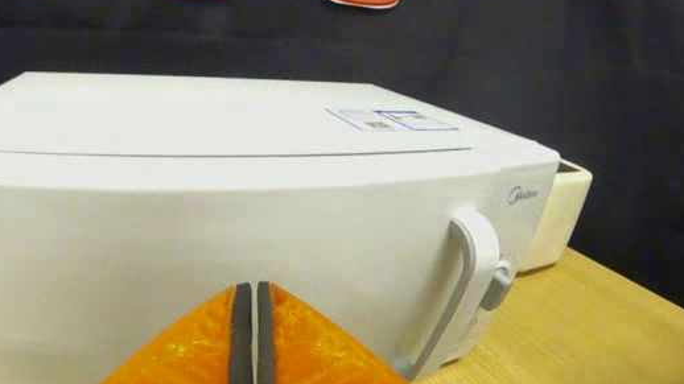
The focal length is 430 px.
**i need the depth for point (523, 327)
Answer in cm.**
44.6 cm

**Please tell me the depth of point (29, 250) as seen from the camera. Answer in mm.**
148 mm

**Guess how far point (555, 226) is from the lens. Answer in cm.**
54.5 cm

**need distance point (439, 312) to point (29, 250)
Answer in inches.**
10.3 in

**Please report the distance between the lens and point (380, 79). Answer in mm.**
751 mm

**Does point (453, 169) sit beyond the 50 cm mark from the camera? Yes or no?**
no

